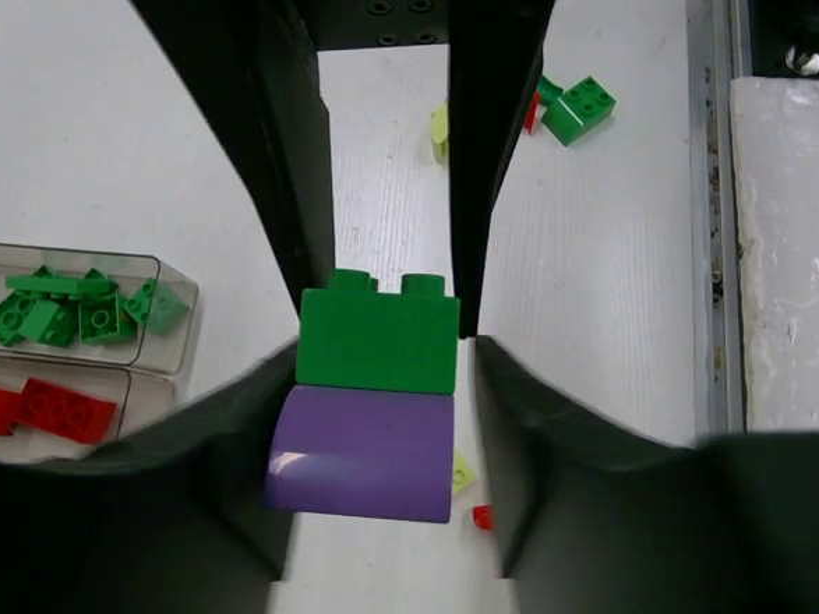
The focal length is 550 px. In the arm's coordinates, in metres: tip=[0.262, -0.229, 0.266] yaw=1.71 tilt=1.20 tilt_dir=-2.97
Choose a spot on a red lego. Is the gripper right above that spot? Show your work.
Red lego: at (50, 408)
Where the gripper would land: (391, 346)
Error right in the image ≈ -0.285 m
Error up in the image ≈ 0.009 m (as if seen from straight overhead; perspective puts the point's pixel below the landing spot)
Image right, in the arm's axes = (cos(yaw), sin(yaw)) = (cos(1.71), sin(1.71)) = (-0.139, 0.990)
Image up, in the arm's axes = (-sin(yaw), cos(yaw)) = (-0.990, -0.139)
Move = error right × image right + error up × image up = -0.285 × (-0.139, 0.990) + 0.009 × (-0.990, -0.139) = (0.031, -0.283) m
New position = tip + move = (0.262, -0.229) + (0.031, -0.283) = (0.293, -0.512) m
Length of the move = √(0.031² + (-0.283)²) = 0.285 m
Lined up (within 0.02 m)? 0.285 ≥ 0.02, so no
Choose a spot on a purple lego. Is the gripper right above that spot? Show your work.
Purple lego: at (355, 452)
Where the gripper would land: (391, 346)
Error right in the image ≈ 0.001 m
Error up in the image ≈ -0.028 m
Image right, in the arm's axes = (cos(yaw), sin(yaw)) = (cos(1.71), sin(1.71)) = (-0.139, 0.990)
Image up, in the arm's axes = (-sin(yaw), cos(yaw)) = (-0.990, -0.139)
Move = error right × image right + error up × image up = 0.001 × (-0.139, 0.990) + (-0.028) × (-0.990, -0.139) = (0.028, 0.005) m
New position = tip + move = (0.262, -0.229) + (0.028, 0.005) = (0.290, -0.224) m
Length of the move = √(0.028² + 0.005²) = 0.028 m
Lined up (within 0.02 m)? 0.028 ≥ 0.02, so no
